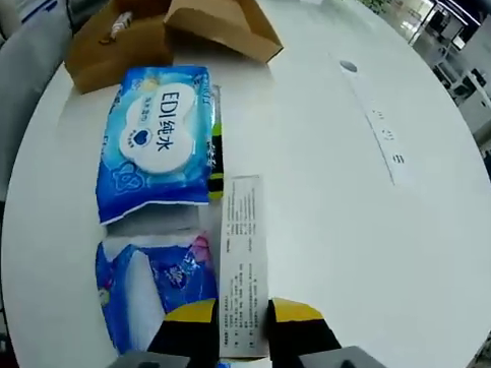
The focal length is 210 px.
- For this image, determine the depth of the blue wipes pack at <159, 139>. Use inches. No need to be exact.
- It's 7 in away.
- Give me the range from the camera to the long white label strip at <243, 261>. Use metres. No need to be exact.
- 0.12 m from the camera.
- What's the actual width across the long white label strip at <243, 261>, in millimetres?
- 26 mm, roughly.
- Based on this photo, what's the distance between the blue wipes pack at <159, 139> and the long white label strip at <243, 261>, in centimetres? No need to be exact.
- The distance is about 13 cm.
